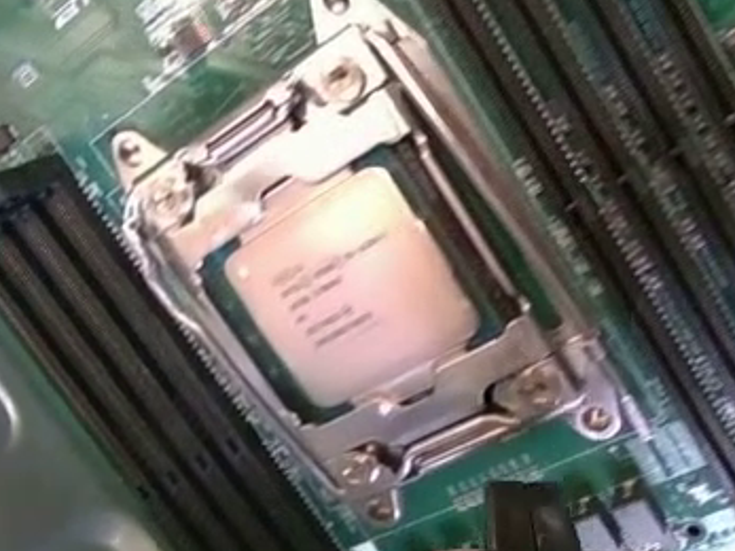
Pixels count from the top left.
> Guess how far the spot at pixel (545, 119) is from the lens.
Roughly 14.6 centimeters.
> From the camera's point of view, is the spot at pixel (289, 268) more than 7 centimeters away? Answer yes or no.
Yes.
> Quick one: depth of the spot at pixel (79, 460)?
Roughly 21.7 centimeters.
